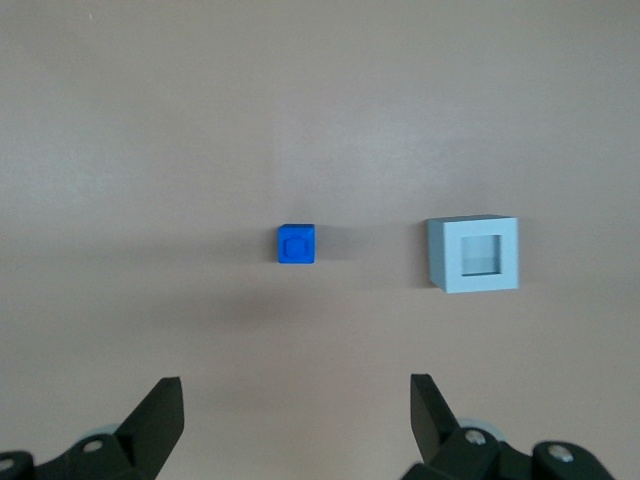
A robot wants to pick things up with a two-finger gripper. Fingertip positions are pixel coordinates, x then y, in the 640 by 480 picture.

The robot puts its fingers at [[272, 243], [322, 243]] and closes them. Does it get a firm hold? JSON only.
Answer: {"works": true}

